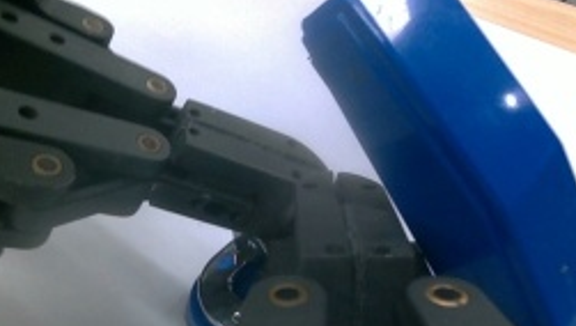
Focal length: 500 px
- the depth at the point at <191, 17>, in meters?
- around 0.276 meters
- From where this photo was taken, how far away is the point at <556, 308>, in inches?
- around 2.8 inches
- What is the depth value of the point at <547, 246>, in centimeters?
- around 7.1 centimeters
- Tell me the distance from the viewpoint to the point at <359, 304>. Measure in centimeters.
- around 7.1 centimeters
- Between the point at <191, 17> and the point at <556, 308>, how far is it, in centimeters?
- around 24.7 centimeters
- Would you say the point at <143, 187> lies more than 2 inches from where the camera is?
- yes
